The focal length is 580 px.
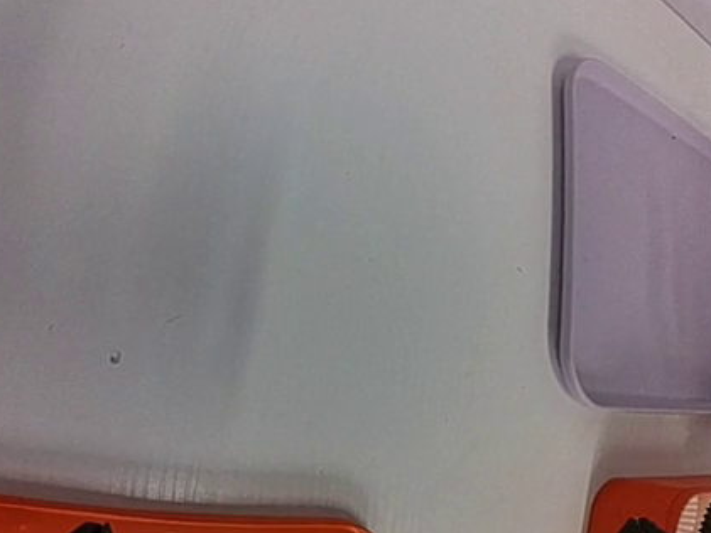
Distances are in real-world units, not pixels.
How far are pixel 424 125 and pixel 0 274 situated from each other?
0.656ft

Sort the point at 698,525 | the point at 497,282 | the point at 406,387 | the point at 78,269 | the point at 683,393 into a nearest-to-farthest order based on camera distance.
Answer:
the point at 78,269 → the point at 406,387 → the point at 497,282 → the point at 698,525 → the point at 683,393

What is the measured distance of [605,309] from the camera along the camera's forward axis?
32.0 centimetres

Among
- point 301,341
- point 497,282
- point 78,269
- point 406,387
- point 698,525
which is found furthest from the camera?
point 698,525

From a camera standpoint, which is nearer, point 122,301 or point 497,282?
point 122,301

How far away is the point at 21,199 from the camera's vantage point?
0.603 feet

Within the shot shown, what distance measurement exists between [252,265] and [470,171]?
0.410ft

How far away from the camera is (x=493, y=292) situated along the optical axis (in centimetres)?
28.2

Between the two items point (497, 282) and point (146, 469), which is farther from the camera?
point (497, 282)

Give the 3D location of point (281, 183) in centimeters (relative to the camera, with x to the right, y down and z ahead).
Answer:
(-3.1, -3.4, 23.5)

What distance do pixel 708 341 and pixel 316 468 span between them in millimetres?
326

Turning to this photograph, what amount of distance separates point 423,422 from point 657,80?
337mm

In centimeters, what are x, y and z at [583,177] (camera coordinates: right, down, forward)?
(13.7, -5.4, 32.5)

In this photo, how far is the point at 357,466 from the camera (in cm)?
23.4

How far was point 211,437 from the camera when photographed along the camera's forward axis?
0.678ft

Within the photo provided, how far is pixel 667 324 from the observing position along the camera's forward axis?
0.354m

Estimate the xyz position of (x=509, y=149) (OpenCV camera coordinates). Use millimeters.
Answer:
(83, -64, 300)

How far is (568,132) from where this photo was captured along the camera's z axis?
1.039ft

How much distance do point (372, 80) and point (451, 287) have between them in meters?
0.106

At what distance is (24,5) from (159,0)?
0.058 meters

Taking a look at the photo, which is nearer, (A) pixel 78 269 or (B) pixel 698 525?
(A) pixel 78 269

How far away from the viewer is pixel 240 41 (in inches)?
9.20

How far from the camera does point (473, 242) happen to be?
0.279 m
